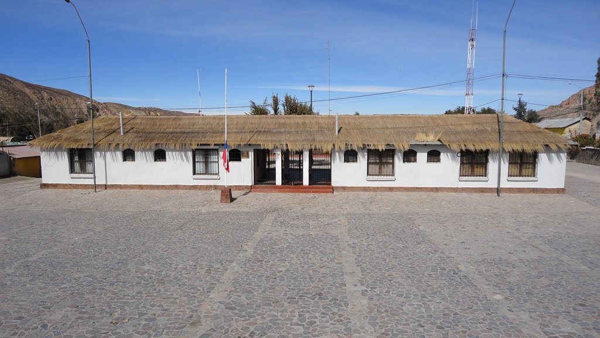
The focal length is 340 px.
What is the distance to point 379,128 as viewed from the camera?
18.0 metres

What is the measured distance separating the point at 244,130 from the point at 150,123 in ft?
19.5

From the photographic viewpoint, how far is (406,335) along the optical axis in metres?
5.18

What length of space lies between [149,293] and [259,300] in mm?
2106

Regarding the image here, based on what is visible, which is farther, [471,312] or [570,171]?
[570,171]

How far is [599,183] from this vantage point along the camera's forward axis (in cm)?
1952

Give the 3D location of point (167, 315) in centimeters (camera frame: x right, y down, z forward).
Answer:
(-220, 245, 571)

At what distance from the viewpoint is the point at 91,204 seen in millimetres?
14273

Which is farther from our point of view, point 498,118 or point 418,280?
point 498,118

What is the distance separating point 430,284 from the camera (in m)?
6.84

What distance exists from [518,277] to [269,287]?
517cm

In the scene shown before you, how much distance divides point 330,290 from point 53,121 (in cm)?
7455

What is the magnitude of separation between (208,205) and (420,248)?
28.2 ft

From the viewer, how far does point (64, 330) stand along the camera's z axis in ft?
17.3

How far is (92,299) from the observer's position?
20.4 ft

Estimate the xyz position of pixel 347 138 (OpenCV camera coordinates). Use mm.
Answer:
(2372, -1499, 17031)

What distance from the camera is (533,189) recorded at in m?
16.6

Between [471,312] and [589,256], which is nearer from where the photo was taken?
[471,312]

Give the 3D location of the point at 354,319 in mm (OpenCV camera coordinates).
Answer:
(891, 2471, 5637)

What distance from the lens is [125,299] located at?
6238mm

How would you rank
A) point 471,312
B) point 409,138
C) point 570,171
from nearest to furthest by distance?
point 471,312
point 409,138
point 570,171

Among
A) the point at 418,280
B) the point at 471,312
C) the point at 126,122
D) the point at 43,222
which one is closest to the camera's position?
the point at 471,312

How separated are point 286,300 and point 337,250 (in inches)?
112
